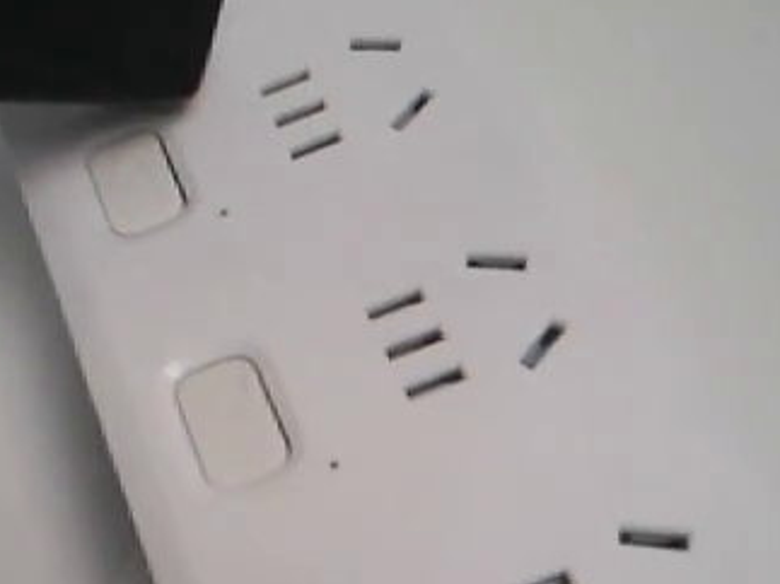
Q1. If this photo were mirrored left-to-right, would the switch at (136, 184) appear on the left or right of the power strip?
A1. right

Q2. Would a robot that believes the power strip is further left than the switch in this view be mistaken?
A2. yes

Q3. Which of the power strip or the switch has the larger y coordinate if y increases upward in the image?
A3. the switch

